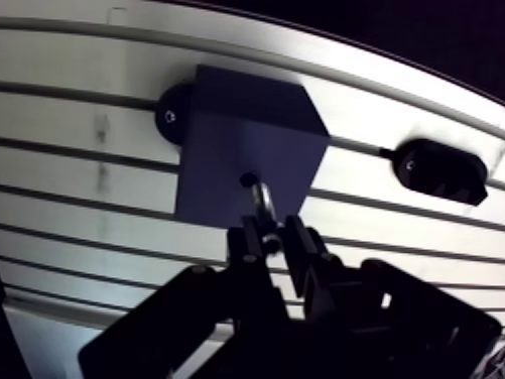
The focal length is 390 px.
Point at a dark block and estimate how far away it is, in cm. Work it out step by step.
Position in the image: (257, 134)
Endpoints: (184, 141), (317, 167)
Apparent size = √((317 − 184)² + (167 − 141)²) = 136 px
Actual size ≈ 7.5 cm
Depth = focal length × actual size ÷ apparent size = 390 × 7.5 ÷ 136 = 21.5 cm
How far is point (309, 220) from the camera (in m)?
0.328
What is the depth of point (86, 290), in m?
0.400
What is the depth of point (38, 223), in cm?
33.9
